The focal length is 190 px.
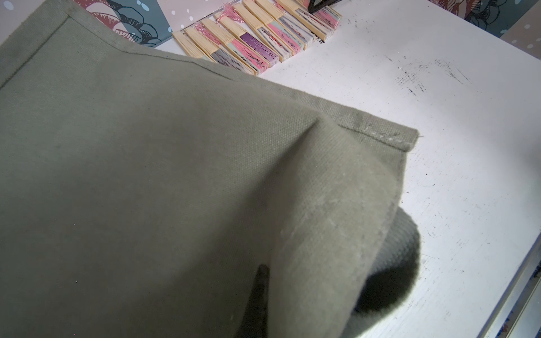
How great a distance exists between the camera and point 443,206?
0.29 m

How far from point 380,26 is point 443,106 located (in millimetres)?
222

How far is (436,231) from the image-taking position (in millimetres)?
274

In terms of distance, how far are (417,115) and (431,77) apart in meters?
0.10

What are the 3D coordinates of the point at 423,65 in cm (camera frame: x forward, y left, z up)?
(38.9, -31.8, 19.5)

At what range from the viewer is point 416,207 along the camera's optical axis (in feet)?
0.94

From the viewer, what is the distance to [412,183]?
30.0cm

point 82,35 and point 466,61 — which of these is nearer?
point 82,35

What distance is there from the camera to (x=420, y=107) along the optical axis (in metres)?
0.35

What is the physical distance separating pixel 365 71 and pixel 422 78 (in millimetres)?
111

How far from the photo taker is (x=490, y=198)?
0.29 metres

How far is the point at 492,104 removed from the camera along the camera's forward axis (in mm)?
350

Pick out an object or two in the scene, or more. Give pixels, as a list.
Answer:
- olive-green canvas tote bag [147, 175]

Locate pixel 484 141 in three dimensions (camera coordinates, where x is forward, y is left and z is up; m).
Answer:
(0.323, -0.369, 0.039)

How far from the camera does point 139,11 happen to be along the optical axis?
1.316 feet

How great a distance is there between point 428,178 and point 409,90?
0.555 ft

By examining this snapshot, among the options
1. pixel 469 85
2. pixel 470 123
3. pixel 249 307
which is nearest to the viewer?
pixel 249 307

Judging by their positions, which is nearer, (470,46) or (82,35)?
(82,35)
